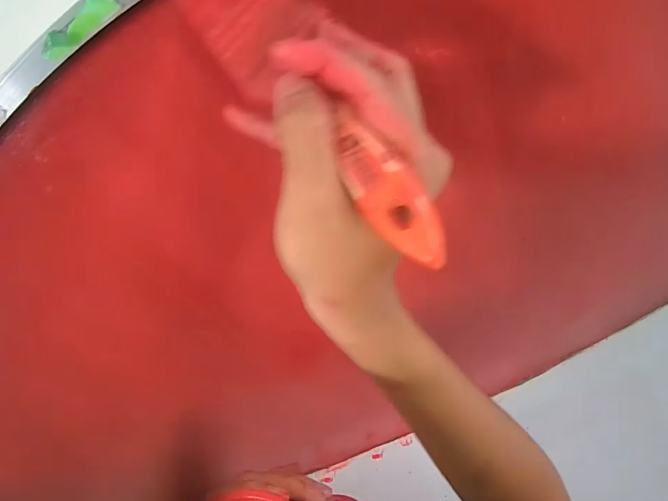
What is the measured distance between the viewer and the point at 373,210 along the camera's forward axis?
0.168 m

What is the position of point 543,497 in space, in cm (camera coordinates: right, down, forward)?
(13.8, 16.5, 23.2)

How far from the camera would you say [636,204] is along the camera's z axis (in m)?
0.404

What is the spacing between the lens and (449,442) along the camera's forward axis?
0.234m

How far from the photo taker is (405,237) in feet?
0.538

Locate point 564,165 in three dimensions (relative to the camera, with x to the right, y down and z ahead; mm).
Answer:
(196, -79, 333)

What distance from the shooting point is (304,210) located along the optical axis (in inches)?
6.78

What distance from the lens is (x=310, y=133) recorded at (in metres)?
0.165

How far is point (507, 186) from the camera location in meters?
0.330

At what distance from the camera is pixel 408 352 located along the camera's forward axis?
21.2 centimetres

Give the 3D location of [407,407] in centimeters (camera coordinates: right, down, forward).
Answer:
(4.1, 8.9, 23.2)

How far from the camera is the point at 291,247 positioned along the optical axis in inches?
7.11
